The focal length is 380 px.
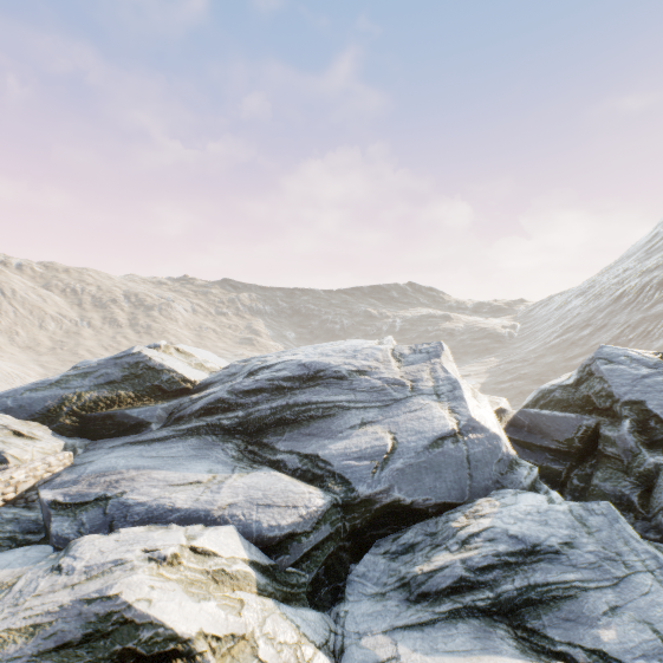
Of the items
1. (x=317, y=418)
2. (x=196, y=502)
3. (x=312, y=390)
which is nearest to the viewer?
(x=196, y=502)

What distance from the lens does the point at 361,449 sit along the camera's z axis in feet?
35.9

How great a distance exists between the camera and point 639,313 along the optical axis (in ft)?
237

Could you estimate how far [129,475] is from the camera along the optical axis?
10871 millimetres

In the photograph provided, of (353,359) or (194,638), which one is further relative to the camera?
(353,359)

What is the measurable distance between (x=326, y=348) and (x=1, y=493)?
42.2 feet

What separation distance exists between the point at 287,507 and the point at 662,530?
29.4 ft

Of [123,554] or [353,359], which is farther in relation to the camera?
[353,359]

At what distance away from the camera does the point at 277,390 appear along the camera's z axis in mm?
15174

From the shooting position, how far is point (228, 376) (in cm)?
1904

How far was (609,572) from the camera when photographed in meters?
6.93

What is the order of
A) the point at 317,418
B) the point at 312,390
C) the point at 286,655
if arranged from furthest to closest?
the point at 312,390 > the point at 317,418 > the point at 286,655

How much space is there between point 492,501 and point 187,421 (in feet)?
37.6

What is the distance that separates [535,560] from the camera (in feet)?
24.3

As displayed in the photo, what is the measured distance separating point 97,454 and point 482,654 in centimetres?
1367

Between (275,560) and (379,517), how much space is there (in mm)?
3047

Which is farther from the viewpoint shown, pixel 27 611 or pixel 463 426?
pixel 463 426

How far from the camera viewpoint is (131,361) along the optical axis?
17.8 metres

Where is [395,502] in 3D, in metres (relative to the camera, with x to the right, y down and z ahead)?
(1.63, 4.45, 9.50)

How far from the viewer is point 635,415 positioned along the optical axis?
1143 centimetres

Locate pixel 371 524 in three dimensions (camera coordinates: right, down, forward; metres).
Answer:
(1.07, 5.20, 9.87)

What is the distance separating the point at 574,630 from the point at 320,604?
5.23 m

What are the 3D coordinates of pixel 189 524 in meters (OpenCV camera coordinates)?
(-3.26, 4.47, 8.50)
